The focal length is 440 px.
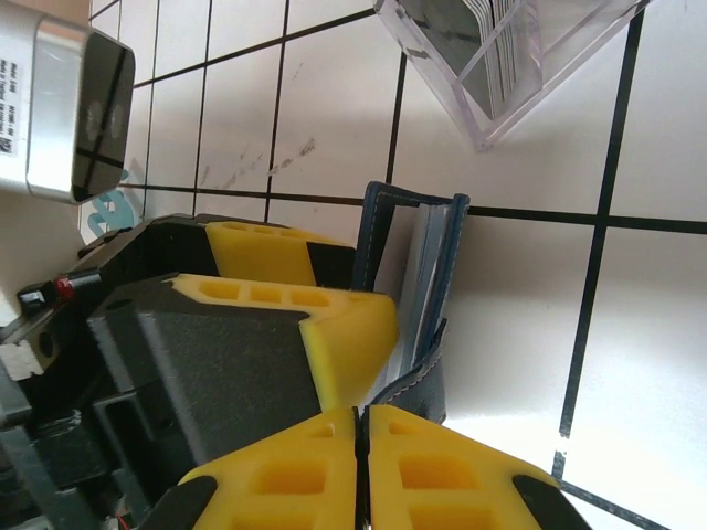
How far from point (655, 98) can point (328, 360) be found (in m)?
0.139

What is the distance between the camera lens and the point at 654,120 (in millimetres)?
145

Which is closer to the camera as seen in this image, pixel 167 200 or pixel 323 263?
pixel 323 263

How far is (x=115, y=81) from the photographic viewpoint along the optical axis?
127 mm

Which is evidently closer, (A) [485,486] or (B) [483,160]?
(A) [485,486]

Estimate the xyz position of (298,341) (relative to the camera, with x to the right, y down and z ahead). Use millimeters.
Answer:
(-13, 17, 101)

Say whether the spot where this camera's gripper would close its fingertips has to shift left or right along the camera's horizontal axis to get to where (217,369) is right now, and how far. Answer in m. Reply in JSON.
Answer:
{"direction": "left", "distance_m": 0.033}

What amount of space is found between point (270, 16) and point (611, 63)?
8.68 inches

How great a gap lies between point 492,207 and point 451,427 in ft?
0.327

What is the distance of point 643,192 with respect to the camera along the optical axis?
0.147 metres

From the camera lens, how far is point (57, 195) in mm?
114

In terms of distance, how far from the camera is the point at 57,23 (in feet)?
0.340

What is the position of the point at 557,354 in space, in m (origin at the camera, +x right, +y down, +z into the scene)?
(0.078, 0.033, 0.166)

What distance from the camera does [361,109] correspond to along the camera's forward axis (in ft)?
0.765

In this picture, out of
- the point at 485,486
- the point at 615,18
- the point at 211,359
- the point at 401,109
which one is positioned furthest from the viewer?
the point at 401,109

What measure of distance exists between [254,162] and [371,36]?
4.56 inches

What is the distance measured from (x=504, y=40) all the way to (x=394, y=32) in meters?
0.097

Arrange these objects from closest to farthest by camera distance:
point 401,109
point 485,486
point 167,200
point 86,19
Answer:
point 485,486 < point 401,109 < point 167,200 < point 86,19

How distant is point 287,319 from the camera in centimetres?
10.1

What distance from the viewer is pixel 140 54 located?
0.432m

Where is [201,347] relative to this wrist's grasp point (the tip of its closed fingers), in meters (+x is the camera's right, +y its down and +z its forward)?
(-0.036, -0.017, 0.005)

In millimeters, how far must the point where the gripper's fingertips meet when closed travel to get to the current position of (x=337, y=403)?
18

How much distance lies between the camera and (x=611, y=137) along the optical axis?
0.503 feet

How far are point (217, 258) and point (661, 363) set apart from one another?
0.536 feet

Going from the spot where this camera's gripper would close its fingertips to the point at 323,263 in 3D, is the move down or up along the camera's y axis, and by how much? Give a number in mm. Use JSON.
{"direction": "up", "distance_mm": 37}

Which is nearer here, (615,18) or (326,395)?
(326,395)

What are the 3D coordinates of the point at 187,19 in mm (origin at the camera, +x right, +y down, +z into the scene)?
(-140, -212, 366)
